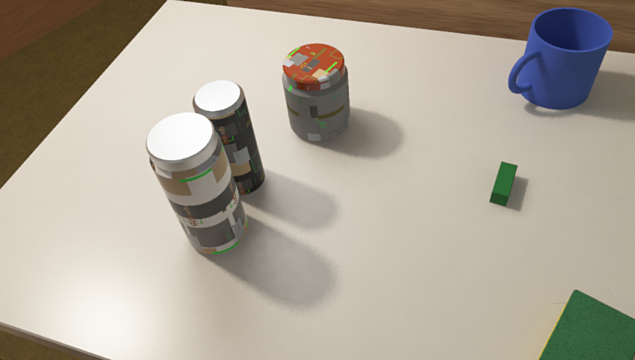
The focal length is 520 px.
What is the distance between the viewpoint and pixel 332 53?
0.610m

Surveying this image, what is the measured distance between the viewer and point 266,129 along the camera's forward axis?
680 mm

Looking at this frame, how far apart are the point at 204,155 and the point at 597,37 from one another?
1.635 ft

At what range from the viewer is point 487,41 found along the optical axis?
2.476 ft

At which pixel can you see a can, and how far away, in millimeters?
[233, 131], 531 millimeters

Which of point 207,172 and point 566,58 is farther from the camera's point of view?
point 566,58

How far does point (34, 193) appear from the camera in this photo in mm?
643

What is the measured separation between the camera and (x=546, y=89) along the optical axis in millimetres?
640

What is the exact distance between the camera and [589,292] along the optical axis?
19.66 inches

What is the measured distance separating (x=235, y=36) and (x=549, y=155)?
489 millimetres

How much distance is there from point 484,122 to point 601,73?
183mm

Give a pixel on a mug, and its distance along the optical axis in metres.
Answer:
(557, 67), 0.611 metres

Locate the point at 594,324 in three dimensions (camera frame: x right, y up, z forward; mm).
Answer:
(236, -123, 447)

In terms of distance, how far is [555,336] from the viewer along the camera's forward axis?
17.44 inches

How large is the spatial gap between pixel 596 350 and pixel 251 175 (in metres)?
0.372

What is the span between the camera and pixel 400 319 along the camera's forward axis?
49.8 cm

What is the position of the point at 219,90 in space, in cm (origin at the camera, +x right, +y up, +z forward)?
(-9.9, 9.0, 52.9)

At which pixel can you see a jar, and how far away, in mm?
(317, 91), 594 mm

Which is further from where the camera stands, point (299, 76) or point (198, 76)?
point (198, 76)
